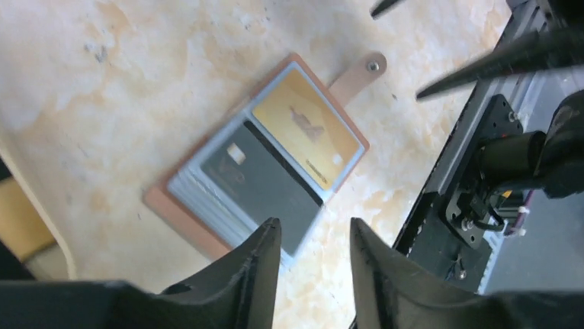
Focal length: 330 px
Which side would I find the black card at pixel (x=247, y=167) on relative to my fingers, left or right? left
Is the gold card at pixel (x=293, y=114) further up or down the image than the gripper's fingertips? up
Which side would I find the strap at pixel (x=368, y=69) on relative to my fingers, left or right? right
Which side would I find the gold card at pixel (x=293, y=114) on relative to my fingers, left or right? left
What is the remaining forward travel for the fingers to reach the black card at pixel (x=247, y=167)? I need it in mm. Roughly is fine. 66
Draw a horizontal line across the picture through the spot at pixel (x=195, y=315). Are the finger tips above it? yes
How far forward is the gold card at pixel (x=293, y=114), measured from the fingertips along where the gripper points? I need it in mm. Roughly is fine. 120
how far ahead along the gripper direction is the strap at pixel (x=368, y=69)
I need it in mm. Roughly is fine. 170
